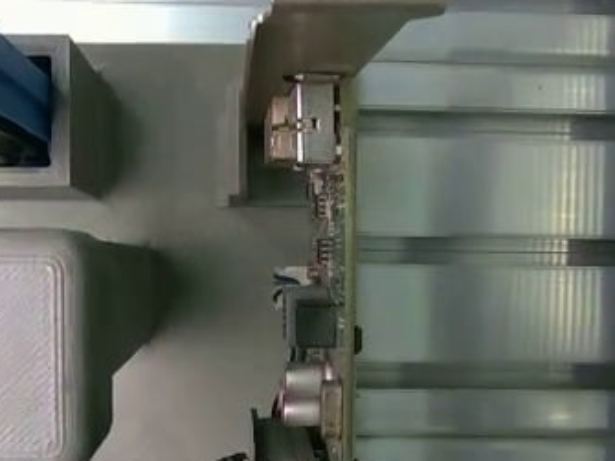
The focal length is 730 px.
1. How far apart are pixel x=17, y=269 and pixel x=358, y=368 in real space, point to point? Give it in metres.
0.162
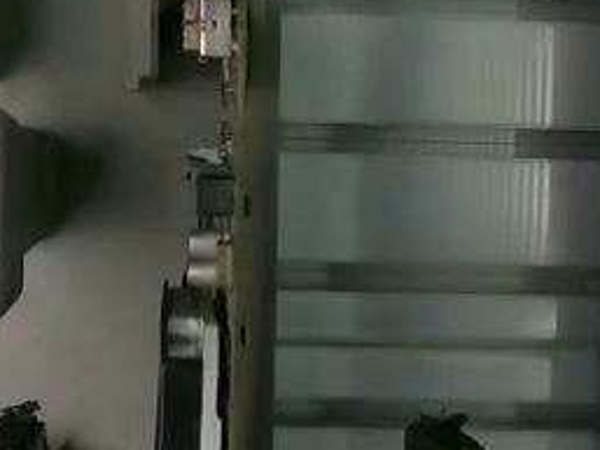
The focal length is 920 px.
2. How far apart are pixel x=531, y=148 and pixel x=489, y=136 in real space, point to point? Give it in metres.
0.013
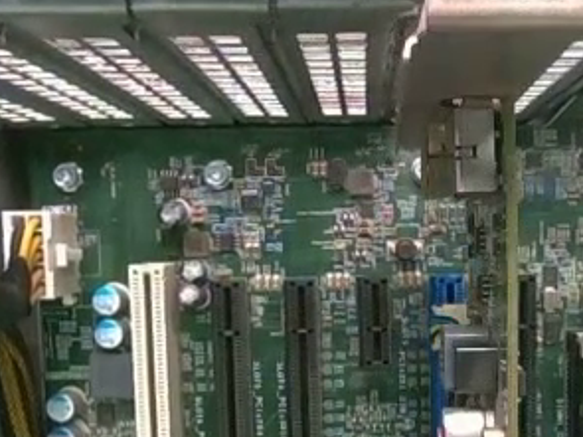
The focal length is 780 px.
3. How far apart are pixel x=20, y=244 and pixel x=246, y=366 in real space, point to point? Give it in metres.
0.067
